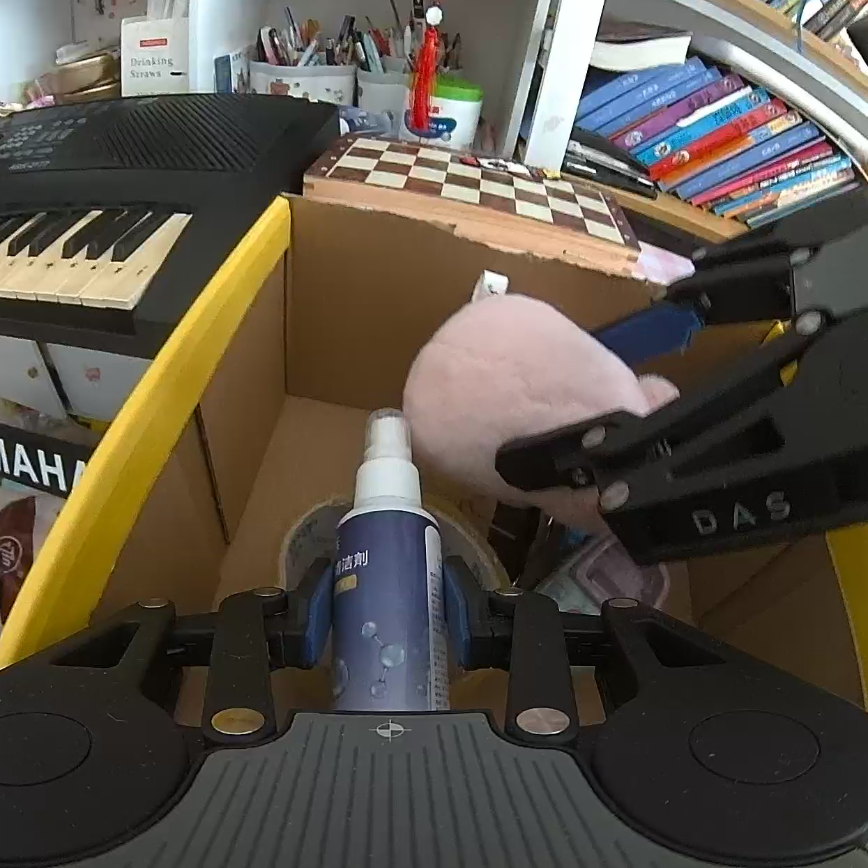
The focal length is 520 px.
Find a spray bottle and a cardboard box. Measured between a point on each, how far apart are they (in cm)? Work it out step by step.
Spray bottle: at (390, 590), depth ≈ 12.7 cm
Cardboard box: at (245, 408), depth ≈ 20.3 cm
Offset in the image plane ≈ 7.7 cm
Depth offset = 20.3 - 12.7 = 7.6 cm
Total distance = √(offset in the image plane² + depth offset²) = √(7.7² + 7.6²) = 10.8 cm
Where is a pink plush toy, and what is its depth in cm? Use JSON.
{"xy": [517, 387], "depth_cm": 16.2}
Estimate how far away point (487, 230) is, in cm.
39.5
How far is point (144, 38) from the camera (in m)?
0.469
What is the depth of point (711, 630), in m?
0.206
